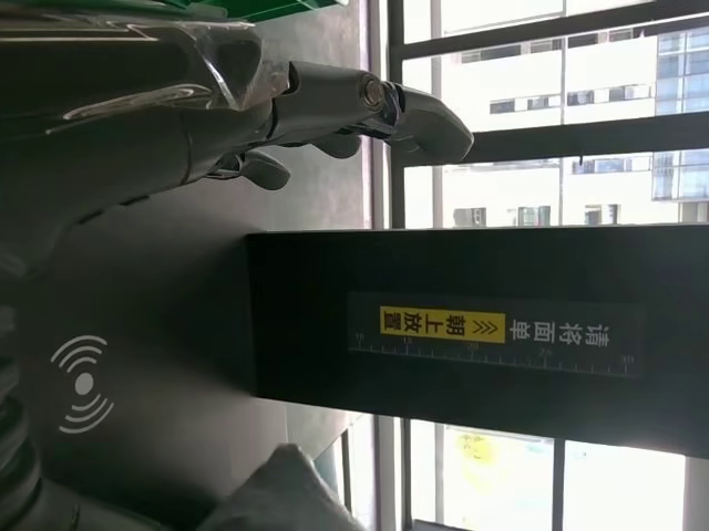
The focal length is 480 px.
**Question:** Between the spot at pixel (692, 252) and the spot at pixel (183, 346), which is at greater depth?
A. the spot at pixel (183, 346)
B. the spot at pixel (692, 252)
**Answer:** A

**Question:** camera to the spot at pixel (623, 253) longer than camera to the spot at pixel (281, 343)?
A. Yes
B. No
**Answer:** B

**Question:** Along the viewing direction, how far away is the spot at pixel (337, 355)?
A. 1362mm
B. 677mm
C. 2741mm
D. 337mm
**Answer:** D

